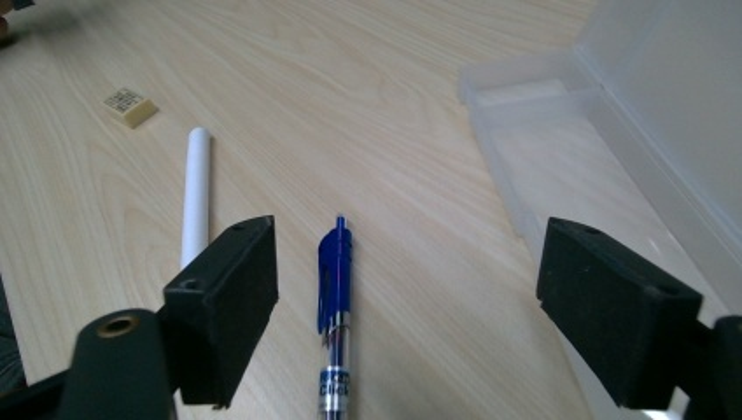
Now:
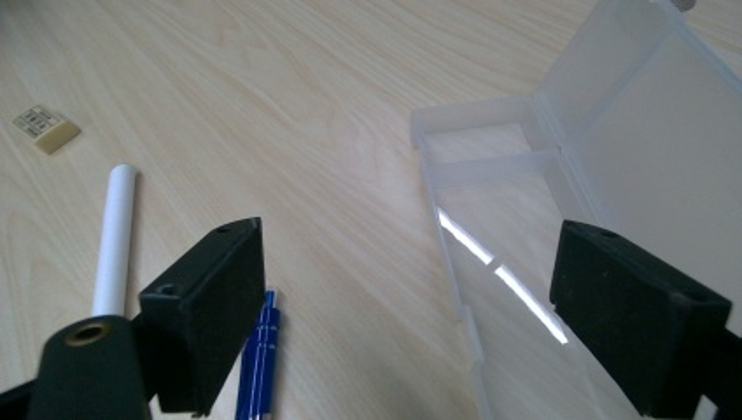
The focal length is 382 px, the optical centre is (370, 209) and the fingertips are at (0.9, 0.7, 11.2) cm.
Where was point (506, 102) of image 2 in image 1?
[545, 57]
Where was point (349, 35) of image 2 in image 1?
[390, 22]
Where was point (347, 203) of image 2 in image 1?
[404, 150]
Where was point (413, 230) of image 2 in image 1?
[469, 167]
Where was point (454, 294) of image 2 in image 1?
[514, 211]
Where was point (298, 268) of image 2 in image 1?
[363, 202]
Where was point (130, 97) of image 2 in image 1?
[199, 81]
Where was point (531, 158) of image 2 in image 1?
[575, 98]
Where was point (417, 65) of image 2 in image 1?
[456, 40]
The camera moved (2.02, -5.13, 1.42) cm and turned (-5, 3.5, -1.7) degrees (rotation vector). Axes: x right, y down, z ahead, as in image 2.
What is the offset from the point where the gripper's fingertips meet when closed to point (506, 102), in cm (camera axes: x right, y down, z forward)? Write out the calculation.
Same point in image 1: (545, 57)
Lens distortion: small
With the camera's turn undone = (545, 57) rotated by (5, -3.5, 1.7) degrees = (529, 27)
Shift in y = 27 - 102 = -75 px
Pixels from centre = 27 - 209 = -182 px
Depth = (focal length · move down - pixels from centre · move ahead) / shift = (382 · (-5.13) - (-182) · 1.42) / (-75) = (-1959.66 - (-258.44)) / (-75) = -1701.22 / (-75) = 22.7 cm
Right of the camera = (x - centre x) · depth / focal length = (506 - 370) · 22.7 / 382 = 8.1 cm
Down from the camera = (y - centre y) · depth / focal length = (102 - 209) · 22.7 / 382 = -6.4 cm
From the fingertips = (right, down, depth) - fingertips = (8.1, -6.4, 22.7) - (0.9, 0.7, 11.2) = (7.2, -7.1, 11.5) cm
If I closed now, would that point be between the fingertips? no
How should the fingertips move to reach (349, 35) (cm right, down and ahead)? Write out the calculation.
Same point in image 1: (390, 22)
Lens distortion: small
With the camera's turn undone = (390, 22) rotated by (5, -3.5, 1.7) degrees = (373, -21)
Shift in y = -21 - 35 = -56 px
Pixels from centre = -21 - 209 = -230 px
Depth = (focal length · move down - pixels from centre · move ahead) / shift = (382 · (-5.13) - (-230) · 1.42) / (-56) = (-1959.66 - (-326.6)) / (-56) = -1633.06 / (-56) = 29.2 cm
Right of the camera = (x - centre x) · depth / focal length = (349 - 370) · 29.2 / 382 = -1.6 cm
Down from the camera = (y - centre y) · depth / focal length = (35 - 209) · 29.2 / 382 = -13.3 cm
From the fingertips = (right, down, depth) - fingertips = (-1.6, -13.3, 29.2) - (0.9, 0.7, 11.2) = (-2.5, -14.0, 18.0) cm
If I closed now, would that point be between the fingertips? no
